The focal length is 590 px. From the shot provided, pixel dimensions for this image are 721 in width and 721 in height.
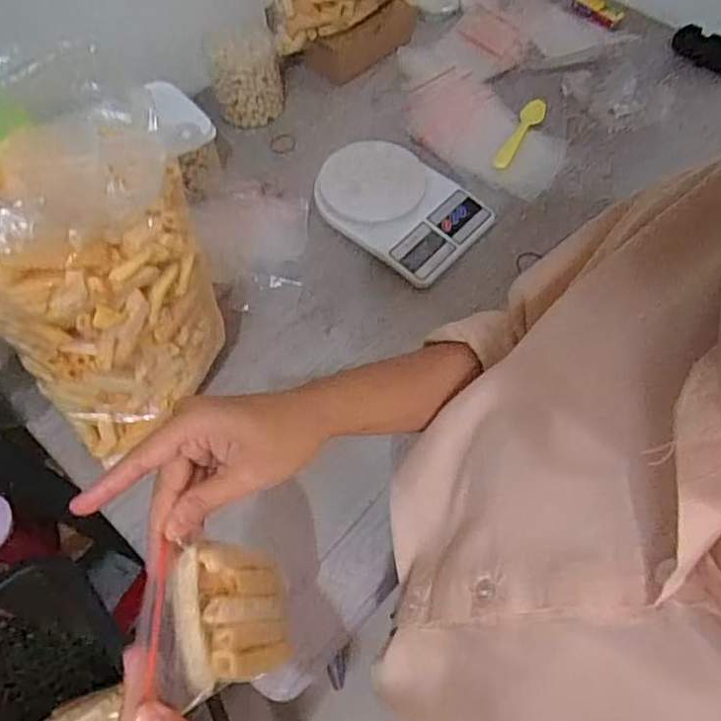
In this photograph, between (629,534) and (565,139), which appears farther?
(565,139)

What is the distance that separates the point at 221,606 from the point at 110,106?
1.252 ft

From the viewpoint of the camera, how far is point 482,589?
279 millimetres

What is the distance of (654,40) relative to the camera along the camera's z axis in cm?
90.8

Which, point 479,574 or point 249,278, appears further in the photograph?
point 249,278

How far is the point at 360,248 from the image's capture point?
73.7cm

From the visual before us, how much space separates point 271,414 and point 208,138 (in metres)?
0.537

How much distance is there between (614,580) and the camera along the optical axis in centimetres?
22.3

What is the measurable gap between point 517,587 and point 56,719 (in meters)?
0.682

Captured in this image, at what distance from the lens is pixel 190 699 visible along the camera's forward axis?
0.947 feet

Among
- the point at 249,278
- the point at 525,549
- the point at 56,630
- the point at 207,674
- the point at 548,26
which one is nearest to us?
the point at 525,549

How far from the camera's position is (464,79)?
0.850 metres

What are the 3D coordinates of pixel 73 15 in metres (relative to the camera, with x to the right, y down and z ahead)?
(-0.386, -0.465, 0.847)

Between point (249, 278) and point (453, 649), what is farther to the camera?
point (249, 278)

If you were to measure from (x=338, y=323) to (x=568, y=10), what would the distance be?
67.8 centimetres

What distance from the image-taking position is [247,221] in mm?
742

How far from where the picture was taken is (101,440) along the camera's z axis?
57.9 cm

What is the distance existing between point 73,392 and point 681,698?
1.609 feet

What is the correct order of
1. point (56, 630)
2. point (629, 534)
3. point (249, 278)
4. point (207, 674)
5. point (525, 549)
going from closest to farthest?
point (629, 534) → point (525, 549) → point (207, 674) → point (249, 278) → point (56, 630)

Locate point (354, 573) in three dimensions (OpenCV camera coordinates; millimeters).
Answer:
(-6, 201, 547)

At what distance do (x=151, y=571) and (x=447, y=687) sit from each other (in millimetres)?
166

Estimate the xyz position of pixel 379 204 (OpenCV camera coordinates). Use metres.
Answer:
(0.025, -0.192, 0.745)

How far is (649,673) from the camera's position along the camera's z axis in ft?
0.682
